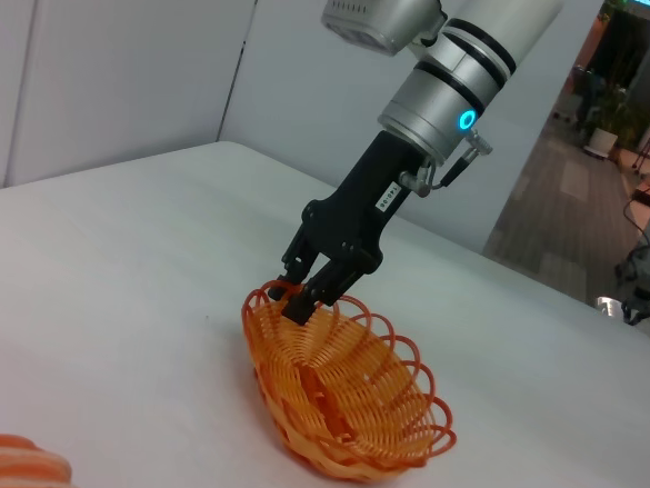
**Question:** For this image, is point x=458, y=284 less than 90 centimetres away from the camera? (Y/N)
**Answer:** Y

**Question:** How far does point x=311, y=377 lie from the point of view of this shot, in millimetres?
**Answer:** approximately 445 millimetres

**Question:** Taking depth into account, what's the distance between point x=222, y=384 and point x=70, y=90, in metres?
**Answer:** approximately 0.322 metres

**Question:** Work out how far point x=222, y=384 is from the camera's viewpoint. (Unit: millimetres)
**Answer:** approximately 431 millimetres

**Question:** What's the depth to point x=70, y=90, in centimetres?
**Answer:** approximately 59.9 centimetres

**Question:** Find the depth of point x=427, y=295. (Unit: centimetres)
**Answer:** approximately 66.7 centimetres

